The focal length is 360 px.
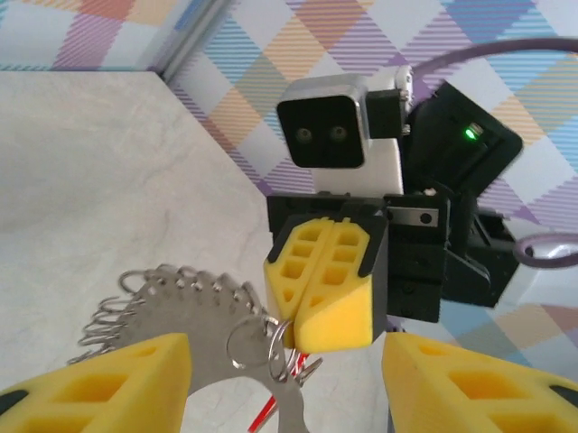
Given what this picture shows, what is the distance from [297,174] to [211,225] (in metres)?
0.269

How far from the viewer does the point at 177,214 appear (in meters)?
0.486

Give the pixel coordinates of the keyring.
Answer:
[134,281]

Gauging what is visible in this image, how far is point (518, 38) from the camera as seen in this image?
0.546 metres

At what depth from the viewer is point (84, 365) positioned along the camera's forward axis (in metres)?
0.072

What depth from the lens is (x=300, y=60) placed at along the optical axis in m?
0.655

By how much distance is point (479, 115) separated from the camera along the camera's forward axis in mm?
217

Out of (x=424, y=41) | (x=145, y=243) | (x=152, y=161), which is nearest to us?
(x=145, y=243)

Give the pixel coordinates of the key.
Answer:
(263, 417)

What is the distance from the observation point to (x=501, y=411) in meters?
0.058

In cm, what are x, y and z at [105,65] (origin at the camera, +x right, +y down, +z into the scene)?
(-29.4, -25.1, 57.8)

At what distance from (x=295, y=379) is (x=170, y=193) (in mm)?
412

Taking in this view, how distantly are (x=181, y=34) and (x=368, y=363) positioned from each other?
2.258ft

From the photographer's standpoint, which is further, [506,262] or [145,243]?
[145,243]

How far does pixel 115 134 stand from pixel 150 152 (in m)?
0.053

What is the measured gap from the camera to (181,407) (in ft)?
0.284

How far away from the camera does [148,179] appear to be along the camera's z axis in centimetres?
48.5

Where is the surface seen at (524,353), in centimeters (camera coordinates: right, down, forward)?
(49.4, 27.9, 72.0)

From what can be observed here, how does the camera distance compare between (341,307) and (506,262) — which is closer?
(341,307)
